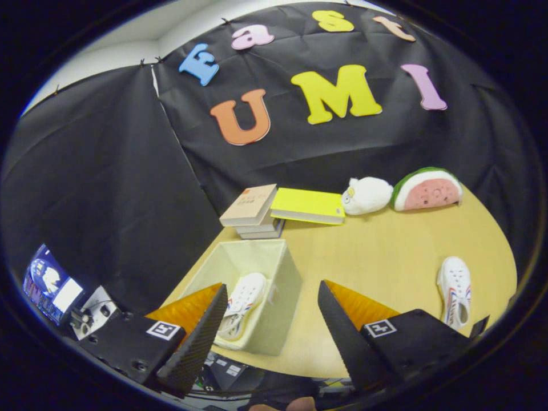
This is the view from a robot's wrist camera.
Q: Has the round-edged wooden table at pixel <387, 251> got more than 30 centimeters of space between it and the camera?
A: Yes
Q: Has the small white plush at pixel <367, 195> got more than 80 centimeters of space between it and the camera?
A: No
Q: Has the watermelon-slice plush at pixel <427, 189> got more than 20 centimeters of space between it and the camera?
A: Yes
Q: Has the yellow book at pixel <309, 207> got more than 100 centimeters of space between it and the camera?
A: No
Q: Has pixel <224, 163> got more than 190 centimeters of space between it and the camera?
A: No
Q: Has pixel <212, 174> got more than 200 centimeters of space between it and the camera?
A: No
